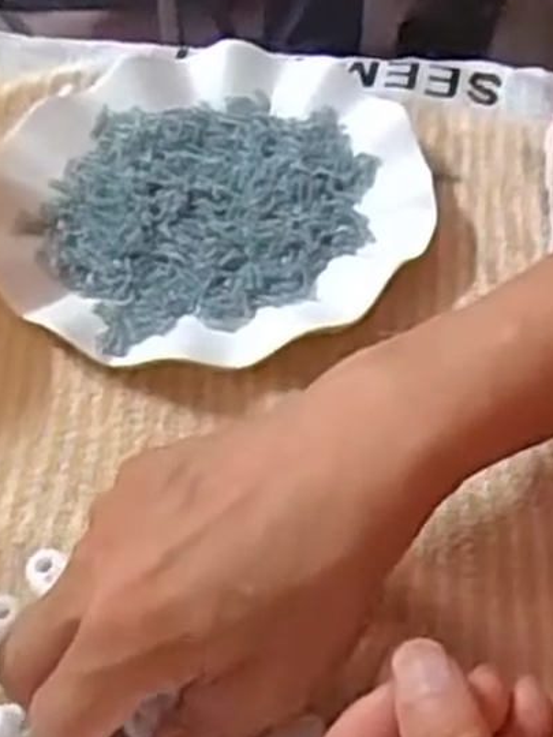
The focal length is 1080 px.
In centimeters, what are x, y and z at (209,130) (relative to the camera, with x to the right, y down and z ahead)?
(-3.0, -10.8, 48.7)

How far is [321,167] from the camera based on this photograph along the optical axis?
46.8cm

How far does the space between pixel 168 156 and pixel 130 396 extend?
0.117 metres

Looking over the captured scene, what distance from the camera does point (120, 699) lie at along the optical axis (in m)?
0.293

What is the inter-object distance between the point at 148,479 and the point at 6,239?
6.73 inches

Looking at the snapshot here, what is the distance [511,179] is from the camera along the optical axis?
1.561ft

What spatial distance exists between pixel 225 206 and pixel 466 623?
20.8 centimetres

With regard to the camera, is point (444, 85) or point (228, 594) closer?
point (228, 594)

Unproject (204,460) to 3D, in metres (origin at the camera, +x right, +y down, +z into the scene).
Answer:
(-0.021, 0.026, 0.320)

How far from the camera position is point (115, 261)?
44.7cm

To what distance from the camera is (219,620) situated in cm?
28.8

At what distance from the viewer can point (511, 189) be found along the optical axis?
1.551ft

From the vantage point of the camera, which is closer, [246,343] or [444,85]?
[246,343]

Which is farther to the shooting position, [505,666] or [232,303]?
[232,303]

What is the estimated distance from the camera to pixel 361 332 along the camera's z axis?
412 mm

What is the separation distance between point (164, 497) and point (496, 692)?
0.106 m

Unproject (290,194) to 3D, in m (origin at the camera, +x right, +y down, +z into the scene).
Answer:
(0.006, -0.075, 0.460)

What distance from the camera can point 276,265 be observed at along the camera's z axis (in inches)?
17.17

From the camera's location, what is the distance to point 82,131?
1.616ft

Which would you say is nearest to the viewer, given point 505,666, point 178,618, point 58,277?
point 178,618

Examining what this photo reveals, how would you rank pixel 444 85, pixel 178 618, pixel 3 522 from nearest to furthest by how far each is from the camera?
pixel 178 618
pixel 3 522
pixel 444 85

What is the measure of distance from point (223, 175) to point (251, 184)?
1.4cm

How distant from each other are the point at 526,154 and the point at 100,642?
0.998 ft
